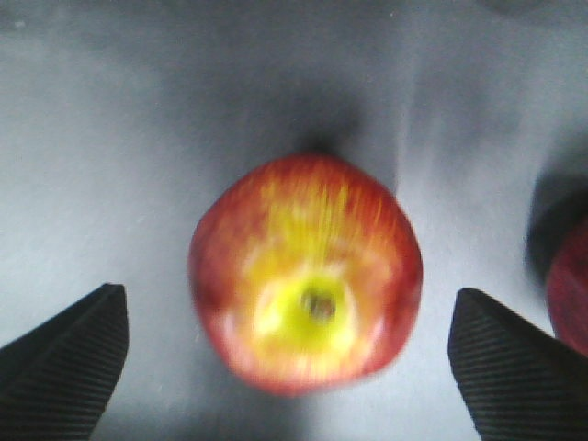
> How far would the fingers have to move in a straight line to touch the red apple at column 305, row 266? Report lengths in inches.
0.6
